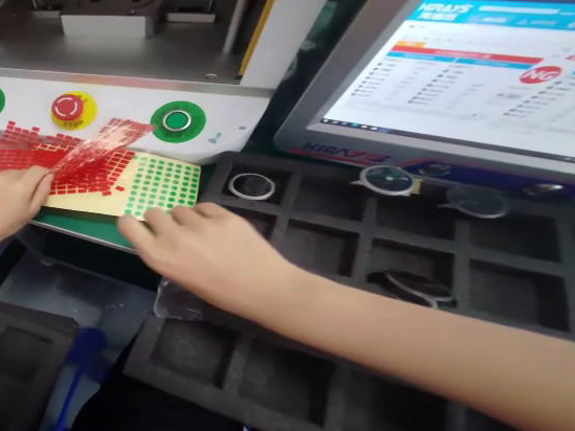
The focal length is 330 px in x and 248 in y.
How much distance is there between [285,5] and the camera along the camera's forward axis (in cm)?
29.7

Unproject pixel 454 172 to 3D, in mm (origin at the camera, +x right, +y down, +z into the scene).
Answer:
(137, -55, 463)

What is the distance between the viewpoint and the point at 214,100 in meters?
0.380

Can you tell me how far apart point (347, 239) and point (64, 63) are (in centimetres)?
40.5

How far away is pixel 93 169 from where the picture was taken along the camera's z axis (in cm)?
33.7

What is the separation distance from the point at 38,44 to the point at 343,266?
19.28 inches

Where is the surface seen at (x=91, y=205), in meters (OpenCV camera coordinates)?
(-0.182, -0.016, 0.319)

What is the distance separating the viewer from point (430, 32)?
0.322 meters

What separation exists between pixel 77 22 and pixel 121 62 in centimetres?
8.1

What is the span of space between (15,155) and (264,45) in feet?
0.951

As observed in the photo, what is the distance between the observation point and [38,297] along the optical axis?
2.650 feet

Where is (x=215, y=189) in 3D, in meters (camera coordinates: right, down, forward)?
(-0.063, -0.037, 0.376)

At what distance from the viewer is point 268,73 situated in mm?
359

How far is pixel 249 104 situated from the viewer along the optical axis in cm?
39.1

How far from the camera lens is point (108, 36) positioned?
36.5 centimetres

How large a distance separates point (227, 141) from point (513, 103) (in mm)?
199

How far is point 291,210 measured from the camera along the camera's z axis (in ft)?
1.246
